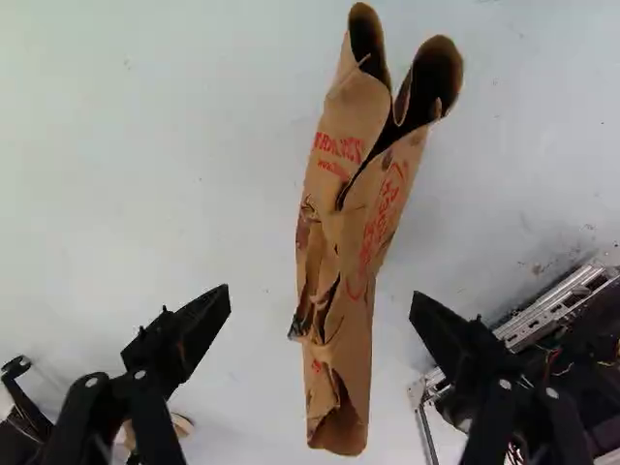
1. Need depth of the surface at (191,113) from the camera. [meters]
0.443 meters
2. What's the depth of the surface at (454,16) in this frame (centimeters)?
34.4 centimeters
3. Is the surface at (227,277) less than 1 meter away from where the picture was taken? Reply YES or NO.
YES
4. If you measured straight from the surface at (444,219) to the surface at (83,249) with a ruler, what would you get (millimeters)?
883 millimeters
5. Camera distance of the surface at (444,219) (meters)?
0.472 meters
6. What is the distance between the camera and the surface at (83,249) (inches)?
23.6 inches
